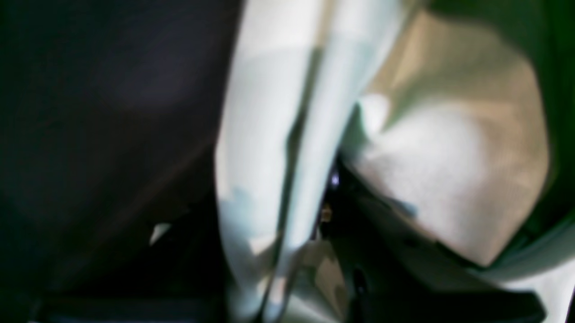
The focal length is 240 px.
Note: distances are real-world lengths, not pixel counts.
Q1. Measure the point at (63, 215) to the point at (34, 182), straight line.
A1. I get 2.6 centimetres.

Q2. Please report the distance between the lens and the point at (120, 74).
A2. Approximately 12.0 centimetres.

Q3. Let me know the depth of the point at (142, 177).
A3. Around 13.9 centimetres.

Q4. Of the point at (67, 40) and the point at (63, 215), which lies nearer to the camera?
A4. The point at (67, 40) is nearer.

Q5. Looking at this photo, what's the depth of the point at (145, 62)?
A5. That's 11.6 centimetres.

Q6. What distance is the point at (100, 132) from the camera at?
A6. 13.2 centimetres, roughly.

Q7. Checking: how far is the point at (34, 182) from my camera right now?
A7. I'd estimate 14.9 centimetres.

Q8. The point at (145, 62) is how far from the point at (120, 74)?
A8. About 1.6 centimetres apart.

